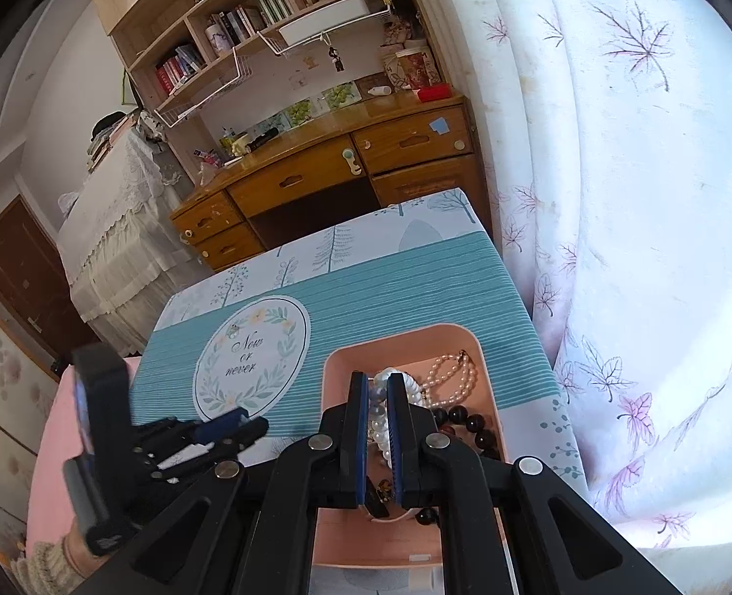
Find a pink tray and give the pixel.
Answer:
(401, 338)

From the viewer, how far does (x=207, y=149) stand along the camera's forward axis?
126.0cm

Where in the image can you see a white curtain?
(631, 217)

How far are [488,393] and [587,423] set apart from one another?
0.341m

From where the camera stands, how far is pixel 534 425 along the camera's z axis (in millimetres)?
190

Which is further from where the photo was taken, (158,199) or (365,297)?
(158,199)

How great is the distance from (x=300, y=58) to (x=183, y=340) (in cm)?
129.7

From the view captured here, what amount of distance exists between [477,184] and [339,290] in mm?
709

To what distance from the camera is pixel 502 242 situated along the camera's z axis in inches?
26.51

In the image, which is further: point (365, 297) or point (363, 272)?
point (363, 272)

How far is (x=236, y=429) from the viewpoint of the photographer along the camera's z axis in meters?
0.205

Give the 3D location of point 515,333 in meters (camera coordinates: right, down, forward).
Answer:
(0.138, 0.032, 0.252)

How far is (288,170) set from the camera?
2.973 ft

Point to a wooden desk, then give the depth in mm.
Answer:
(337, 168), 891 mm

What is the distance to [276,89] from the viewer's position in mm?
1141

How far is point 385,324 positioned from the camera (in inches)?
12.62

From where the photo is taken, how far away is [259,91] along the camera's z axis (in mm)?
1143

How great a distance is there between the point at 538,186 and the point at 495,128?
188 mm

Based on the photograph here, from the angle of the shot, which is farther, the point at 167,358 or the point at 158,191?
the point at 158,191

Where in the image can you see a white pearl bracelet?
[413,390]

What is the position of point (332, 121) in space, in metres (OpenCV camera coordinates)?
(-0.129, -0.666, 0.988)
